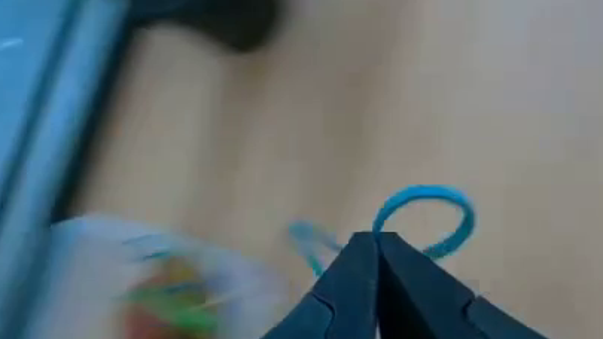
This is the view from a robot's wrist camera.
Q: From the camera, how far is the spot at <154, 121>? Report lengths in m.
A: 0.395 meters
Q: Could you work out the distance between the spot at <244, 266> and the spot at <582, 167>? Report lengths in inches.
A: 8.8 inches
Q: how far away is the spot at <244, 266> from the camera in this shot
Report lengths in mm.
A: 337 millimeters
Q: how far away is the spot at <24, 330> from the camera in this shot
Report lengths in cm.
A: 39.7 centimeters
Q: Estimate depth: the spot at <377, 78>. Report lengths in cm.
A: 33.2 centimeters
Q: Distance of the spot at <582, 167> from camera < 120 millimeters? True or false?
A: false
